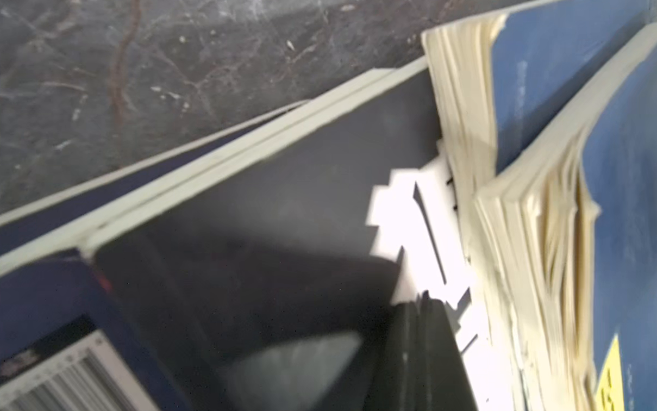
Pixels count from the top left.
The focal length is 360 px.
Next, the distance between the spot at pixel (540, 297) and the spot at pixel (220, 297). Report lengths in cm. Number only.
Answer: 8.5
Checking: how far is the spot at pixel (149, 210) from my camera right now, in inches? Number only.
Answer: 2.7
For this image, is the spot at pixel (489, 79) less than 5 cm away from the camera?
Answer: No.
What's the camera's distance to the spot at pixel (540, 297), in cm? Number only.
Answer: 10.0
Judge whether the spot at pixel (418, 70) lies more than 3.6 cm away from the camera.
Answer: Yes.
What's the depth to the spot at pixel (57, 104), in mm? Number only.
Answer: 87
